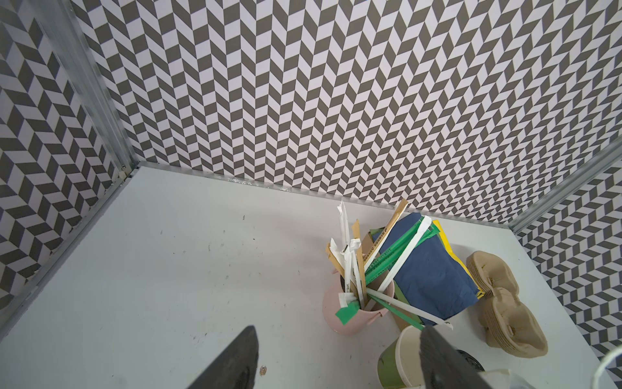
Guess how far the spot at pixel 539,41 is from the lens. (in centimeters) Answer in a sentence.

Relative to the camera, the spot at pixel 539,41 sits at a depth of 40.7 centimeters.

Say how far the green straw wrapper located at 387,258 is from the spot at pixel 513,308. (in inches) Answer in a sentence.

The straight-line distance between the green straw wrapper located at 387,258 and the spot at pixel 513,308 is 14.1 inches.

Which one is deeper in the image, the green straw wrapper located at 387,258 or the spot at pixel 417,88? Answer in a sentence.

Of the spot at pixel 417,88 and the green straw wrapper located at 387,258, the more remote from the camera is the spot at pixel 417,88.

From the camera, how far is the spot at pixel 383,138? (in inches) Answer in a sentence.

From the viewpoint of this photo, the spot at pixel 383,138 is 20.6 inches away.

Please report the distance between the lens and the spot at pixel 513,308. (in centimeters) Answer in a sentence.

The distance from the camera to the spot at pixel 513,308 is 48.4 centimeters.

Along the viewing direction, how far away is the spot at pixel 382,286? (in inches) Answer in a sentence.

Looking through the camera, the spot at pixel 382,286 is about 14.0 inches away.

